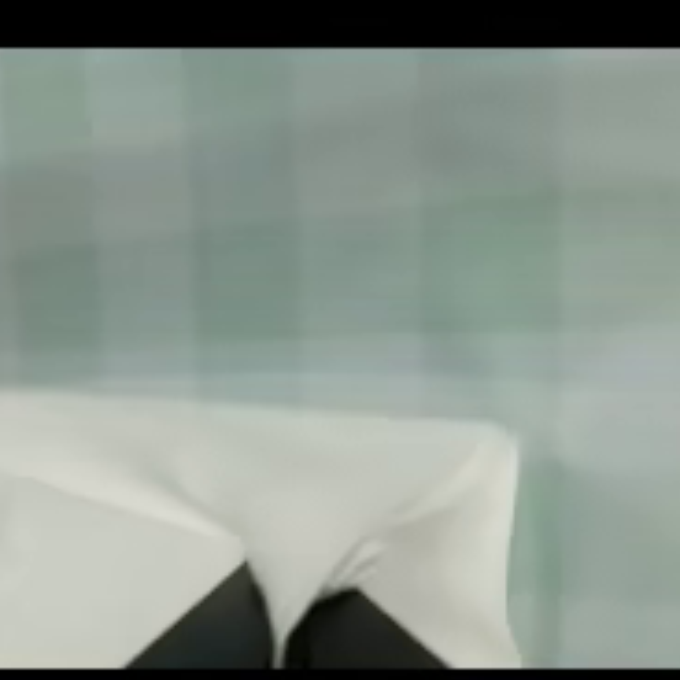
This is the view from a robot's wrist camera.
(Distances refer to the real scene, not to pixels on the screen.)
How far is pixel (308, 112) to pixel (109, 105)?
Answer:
3.1 inches.
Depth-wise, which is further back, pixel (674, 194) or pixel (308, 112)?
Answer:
Pixel (308, 112).
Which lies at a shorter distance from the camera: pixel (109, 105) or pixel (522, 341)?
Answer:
Pixel (522, 341).
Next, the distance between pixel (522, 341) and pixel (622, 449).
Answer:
1.7 inches.
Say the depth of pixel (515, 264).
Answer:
10.1 inches.
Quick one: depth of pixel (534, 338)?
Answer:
10.0 inches.
